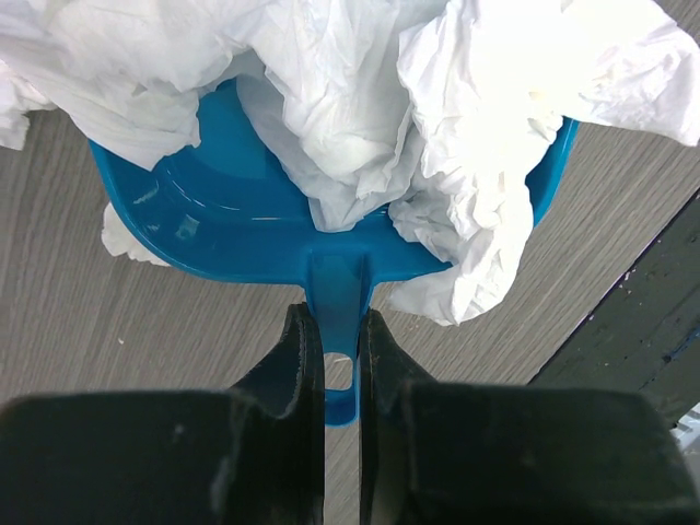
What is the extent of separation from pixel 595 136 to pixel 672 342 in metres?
0.135

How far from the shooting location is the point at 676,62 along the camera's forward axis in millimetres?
83

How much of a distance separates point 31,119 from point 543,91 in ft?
0.640

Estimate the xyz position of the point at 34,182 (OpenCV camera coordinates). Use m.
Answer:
(-0.140, -0.037, 0.187)

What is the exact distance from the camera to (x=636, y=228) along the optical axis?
0.698 ft

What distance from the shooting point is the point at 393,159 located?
0.343 feet

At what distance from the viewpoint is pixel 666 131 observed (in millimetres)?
92

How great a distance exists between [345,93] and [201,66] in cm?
2.9

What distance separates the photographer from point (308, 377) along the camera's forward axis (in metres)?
0.083

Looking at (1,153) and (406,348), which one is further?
(406,348)

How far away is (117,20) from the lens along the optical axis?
0.075m

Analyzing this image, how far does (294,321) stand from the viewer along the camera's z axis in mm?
117

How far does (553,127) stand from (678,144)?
5.81 inches

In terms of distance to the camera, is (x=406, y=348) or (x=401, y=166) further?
(x=406, y=348)

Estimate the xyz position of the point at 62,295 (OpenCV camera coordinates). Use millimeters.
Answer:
(-143, 15, 211)

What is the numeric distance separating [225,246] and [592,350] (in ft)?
0.712

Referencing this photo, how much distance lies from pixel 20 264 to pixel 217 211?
14.0 cm

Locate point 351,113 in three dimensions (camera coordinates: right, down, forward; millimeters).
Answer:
(0, -33, 94)

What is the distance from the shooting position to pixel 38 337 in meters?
0.220

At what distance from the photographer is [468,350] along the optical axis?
0.783 feet

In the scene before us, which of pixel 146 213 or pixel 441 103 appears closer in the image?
pixel 441 103

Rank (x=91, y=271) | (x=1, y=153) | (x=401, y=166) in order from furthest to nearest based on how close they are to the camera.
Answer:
(x=91, y=271) > (x=1, y=153) > (x=401, y=166)

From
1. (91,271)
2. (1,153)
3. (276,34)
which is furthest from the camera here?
(91,271)
